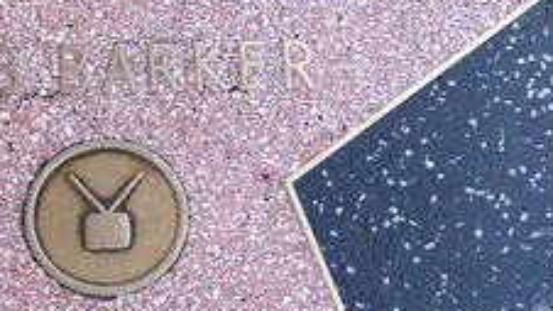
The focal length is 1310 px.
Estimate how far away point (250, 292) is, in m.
1.231
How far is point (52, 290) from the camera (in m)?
1.242
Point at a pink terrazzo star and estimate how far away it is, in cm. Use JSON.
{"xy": [184, 118], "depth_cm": 127.5}
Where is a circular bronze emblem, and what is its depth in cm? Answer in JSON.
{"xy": [106, 216], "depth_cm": 124.5}
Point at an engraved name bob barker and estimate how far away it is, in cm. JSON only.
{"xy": [106, 72], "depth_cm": 128.7}
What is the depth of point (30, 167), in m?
1.264
